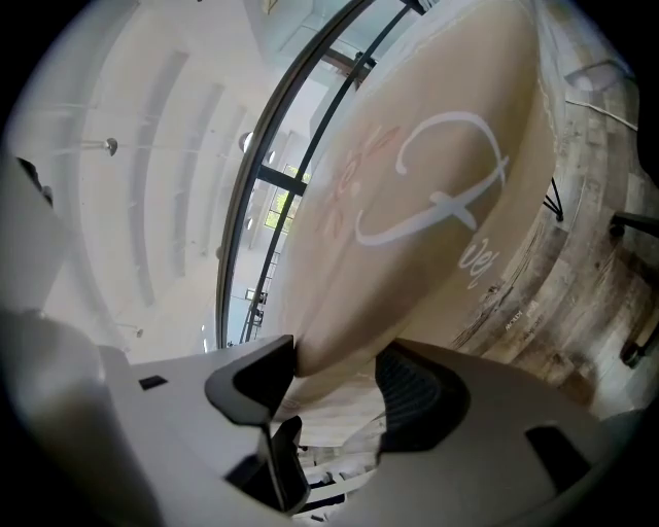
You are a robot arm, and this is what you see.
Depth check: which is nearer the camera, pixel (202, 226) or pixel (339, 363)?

Pixel (339, 363).

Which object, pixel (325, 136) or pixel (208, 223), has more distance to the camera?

Pixel (208, 223).

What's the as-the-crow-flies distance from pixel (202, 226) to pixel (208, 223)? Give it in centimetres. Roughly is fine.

28 cm.

